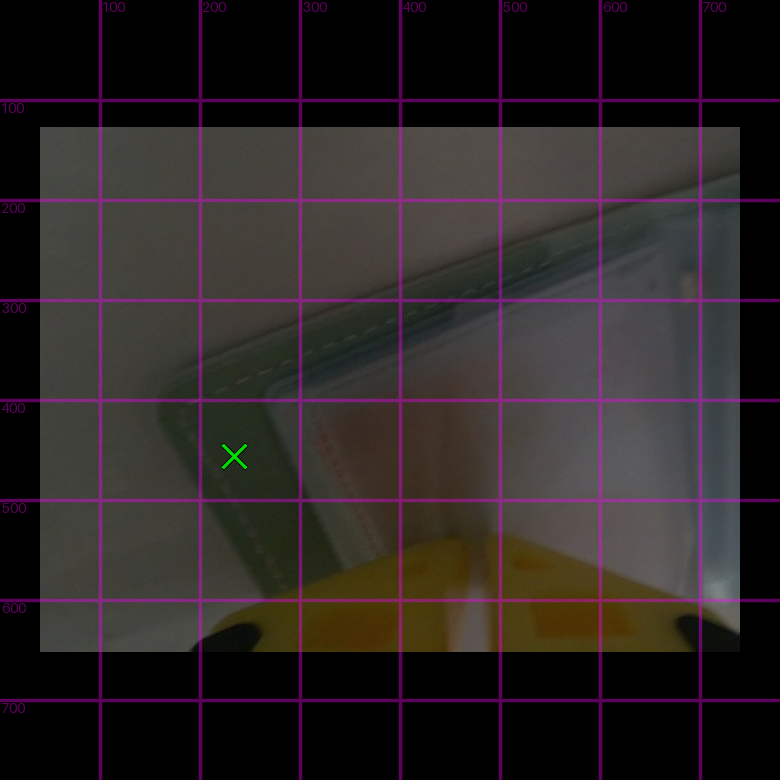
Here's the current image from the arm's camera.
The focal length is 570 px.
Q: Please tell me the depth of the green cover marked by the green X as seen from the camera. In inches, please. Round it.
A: 3 in.
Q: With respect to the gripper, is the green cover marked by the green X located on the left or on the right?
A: Left.
